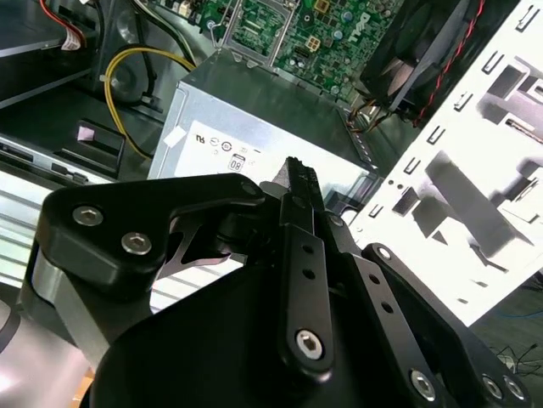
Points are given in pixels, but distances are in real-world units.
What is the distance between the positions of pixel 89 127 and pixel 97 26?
15.8cm

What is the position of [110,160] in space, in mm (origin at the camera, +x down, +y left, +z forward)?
(-28, 109, 226)

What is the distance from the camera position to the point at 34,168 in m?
0.22

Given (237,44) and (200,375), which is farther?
(237,44)

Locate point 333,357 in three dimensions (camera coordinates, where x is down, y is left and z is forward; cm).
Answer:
(3.0, -1.2, 6.4)

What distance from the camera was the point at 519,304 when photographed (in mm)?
1685

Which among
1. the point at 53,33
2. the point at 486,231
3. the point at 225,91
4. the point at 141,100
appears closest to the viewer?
the point at 225,91

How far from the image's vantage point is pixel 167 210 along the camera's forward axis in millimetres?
89

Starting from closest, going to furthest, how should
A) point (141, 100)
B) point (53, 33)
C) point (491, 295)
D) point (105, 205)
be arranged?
point (105, 205), point (53, 33), point (141, 100), point (491, 295)

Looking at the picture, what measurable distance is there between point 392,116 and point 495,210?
132 millimetres

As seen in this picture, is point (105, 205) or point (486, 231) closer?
point (105, 205)

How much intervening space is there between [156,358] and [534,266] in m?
0.57

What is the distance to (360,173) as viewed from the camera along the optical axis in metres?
0.22

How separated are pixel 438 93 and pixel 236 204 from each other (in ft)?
0.48

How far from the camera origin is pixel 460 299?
0.51 meters

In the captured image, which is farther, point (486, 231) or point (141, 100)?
point (141, 100)

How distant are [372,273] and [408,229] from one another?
0.38m

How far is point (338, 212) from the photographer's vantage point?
0.23 m

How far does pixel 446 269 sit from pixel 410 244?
7.7 cm

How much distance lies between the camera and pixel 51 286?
0.253 feet

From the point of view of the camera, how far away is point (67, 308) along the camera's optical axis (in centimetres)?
7.5

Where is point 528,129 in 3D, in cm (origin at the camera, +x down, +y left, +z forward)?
(-7.3, -25.8, 33.3)

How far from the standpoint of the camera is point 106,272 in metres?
0.07
